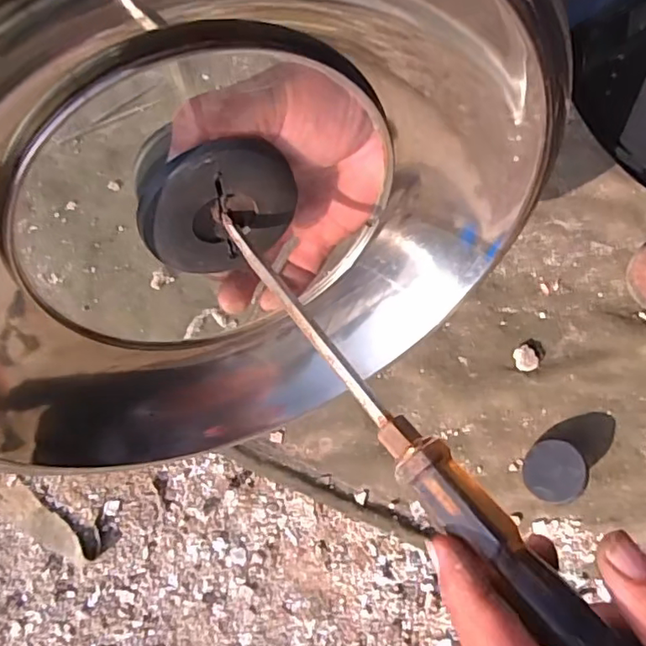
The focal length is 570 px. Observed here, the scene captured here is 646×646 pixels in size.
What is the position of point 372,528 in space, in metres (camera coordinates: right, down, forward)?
(0.048, 0.200, 0.549)

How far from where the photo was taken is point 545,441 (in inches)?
21.17

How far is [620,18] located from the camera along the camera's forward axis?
0.21 m

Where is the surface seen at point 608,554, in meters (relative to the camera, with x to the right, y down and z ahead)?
(0.090, 0.073, 0.175)

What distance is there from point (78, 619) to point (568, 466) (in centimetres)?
47.7

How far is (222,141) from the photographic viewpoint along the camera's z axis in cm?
22.5

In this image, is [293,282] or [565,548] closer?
[293,282]

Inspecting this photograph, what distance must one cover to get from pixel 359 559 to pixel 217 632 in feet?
0.48

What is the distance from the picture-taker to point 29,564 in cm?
55.3

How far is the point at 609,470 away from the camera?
54.3 centimetres

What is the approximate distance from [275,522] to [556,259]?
389mm

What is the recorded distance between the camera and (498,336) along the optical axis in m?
0.57

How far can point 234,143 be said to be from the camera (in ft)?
0.74

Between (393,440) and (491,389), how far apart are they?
379 millimetres

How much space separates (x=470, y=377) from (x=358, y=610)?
0.25 meters

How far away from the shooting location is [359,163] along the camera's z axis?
0.872ft

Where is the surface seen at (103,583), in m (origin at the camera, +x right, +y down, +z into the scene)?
(-0.207, 0.247, 0.546)

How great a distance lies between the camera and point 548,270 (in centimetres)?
58.3

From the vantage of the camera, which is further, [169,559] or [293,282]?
[169,559]

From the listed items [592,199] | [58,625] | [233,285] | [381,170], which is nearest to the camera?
[381,170]

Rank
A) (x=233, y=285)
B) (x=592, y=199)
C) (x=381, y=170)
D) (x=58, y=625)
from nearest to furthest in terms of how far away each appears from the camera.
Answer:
(x=381, y=170) → (x=233, y=285) → (x=58, y=625) → (x=592, y=199)

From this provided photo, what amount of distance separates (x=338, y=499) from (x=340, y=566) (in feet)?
0.20

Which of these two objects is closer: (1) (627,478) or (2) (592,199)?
(1) (627,478)
